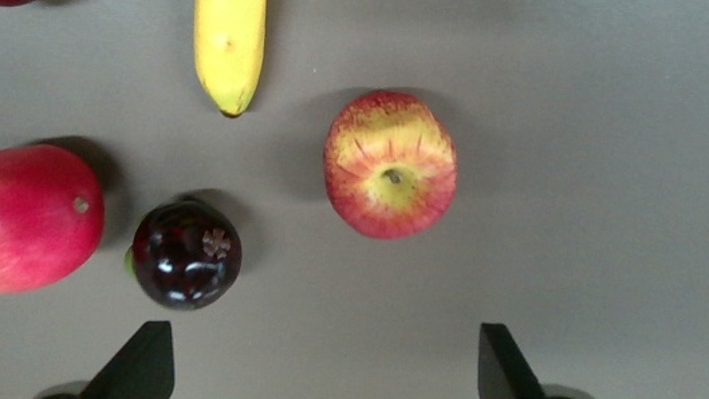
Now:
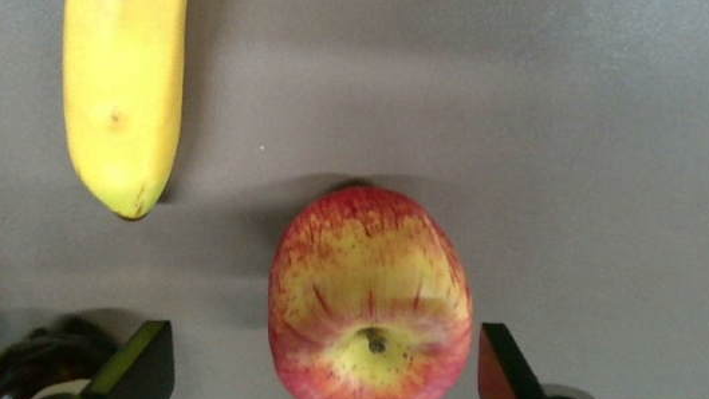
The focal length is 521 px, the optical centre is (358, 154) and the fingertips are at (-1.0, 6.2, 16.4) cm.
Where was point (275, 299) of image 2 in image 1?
[330, 155]
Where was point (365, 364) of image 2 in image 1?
[388, 194]
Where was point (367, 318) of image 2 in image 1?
[388, 158]
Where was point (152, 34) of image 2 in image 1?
out of view
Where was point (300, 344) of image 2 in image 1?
[348, 178]
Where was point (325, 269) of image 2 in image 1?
[361, 131]
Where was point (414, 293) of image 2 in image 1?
[417, 142]
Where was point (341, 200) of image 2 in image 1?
[369, 98]
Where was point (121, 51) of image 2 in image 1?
[233, 1]
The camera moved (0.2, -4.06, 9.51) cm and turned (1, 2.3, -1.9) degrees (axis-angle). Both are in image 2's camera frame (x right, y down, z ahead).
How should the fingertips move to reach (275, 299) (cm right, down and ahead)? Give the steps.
In image 1: (330, 155)
Lens distortion: small
With the camera's turn undone = (330, 155) rotated by (-1, -2.3, 1.9) degrees = (309, 163)
Parallax in y = 163 - 299 = -136 px
Pixels from centre = 163 - 154 = 9 px
Depth = (focal length × move down - pixels from centre × move ahead) / parallax = (521 × (-4.06) - 9 × 9.51) / (-136) = (-2115.26 - 85.59) / (-136) = -2200.85 / (-136) = 16.2 cm
Right of the camera = (x - centre x) × depth / focal length = (275 - 358) × 16.2 / 521 = -2.6 cm
Down from the camera = (y - centre y) × depth / focal length = (299 - 154) × 16.2 / 521 = 4.5 cm
From the fingertips = (right, down, depth) - fingertips = (-2.6, 4.5, 16.2) - (-1.0, 6.2, 16.4) = (-1.6, -1.7, -0.2) cm
Is that point where the fingertips would close? maybe
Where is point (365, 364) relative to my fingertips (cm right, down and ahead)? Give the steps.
In image 1: (388, 194)
Lens distortion: small
With the camera's turn undone = (388, 194) rotated by (-1, -2.3, 1.9) degrees = (366, 204)
Parallax in y = 204 - 364 = -160 px
Pixels from centre = 204 - 154 = 50 px
Depth = (focal length × move down - pixels from centre × move ahead) / parallax = (521 × (-4.06) - 50 × 9.51) / (-160) = (-2115.26 - 475.5) / (-160) = -2590.76 / (-160) = 16.2 cm
Right of the camera = (x - centre x) × depth / focal length = (365 - 358) × 16.2 / 521 = 0.2 cm
Down from the camera = (y - centre y) × depth / focal length = (364 - 154) × 16.2 / 521 = 6.5 cm
From the fingertips = (right, down, depth) - fingertips = (0.2, 6.5, 16.2) - (-1.0, 6.2, 16.4) = (1.2, 0.3, -0.2) cm
Is that point where the fingertips would close? yes
